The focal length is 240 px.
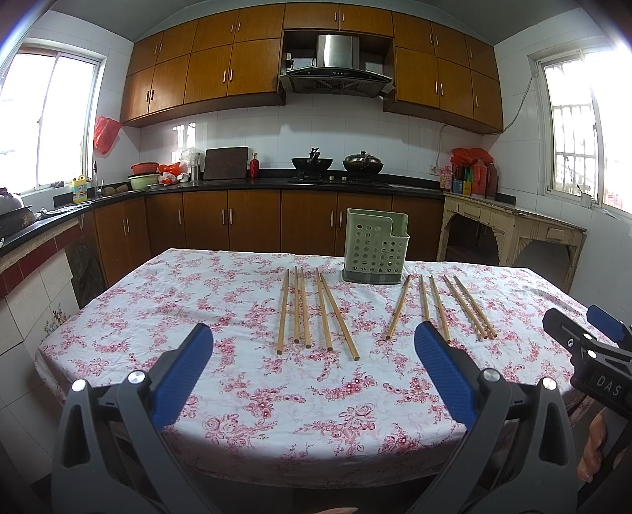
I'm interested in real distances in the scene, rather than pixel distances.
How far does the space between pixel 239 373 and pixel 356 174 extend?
1740 millimetres

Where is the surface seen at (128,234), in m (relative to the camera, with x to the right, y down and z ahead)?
(-1.374, -0.173, 1.391)

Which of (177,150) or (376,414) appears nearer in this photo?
(376,414)

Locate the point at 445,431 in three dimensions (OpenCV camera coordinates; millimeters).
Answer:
(131, 175, 171)

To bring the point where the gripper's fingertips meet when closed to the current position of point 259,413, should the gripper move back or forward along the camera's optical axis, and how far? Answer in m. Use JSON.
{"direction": "forward", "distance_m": 0.070}

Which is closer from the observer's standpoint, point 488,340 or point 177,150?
point 488,340

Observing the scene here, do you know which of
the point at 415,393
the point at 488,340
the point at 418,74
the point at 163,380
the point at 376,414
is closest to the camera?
the point at 163,380

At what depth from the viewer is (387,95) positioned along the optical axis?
1650 millimetres

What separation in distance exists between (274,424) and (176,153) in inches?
99.66

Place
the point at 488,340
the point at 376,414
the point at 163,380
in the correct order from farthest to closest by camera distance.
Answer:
the point at 488,340 → the point at 376,414 → the point at 163,380

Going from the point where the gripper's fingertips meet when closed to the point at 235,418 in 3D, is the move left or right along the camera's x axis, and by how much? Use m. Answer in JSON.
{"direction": "left", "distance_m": 0.078}

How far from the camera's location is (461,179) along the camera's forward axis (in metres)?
1.887

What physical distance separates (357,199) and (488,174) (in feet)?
4.257

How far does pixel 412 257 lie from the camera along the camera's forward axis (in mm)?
1715

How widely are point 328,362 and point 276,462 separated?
0.471 ft

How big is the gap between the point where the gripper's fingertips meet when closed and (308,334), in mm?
209

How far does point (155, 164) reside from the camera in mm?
1812

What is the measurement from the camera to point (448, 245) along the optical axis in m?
1.592

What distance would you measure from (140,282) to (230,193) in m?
1.258

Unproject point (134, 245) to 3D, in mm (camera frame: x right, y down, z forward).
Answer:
(-1380, -95, 1485)

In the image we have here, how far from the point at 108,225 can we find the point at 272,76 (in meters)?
1.588

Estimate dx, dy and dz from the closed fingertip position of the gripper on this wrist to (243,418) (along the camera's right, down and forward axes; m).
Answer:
(-0.070, 0.122, 0.061)

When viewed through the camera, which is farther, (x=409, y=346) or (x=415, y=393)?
(x=409, y=346)

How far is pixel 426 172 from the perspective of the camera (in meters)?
2.013

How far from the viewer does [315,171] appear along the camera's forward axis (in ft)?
5.604

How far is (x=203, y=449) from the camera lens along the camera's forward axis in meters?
0.153

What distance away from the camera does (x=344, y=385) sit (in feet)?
0.802
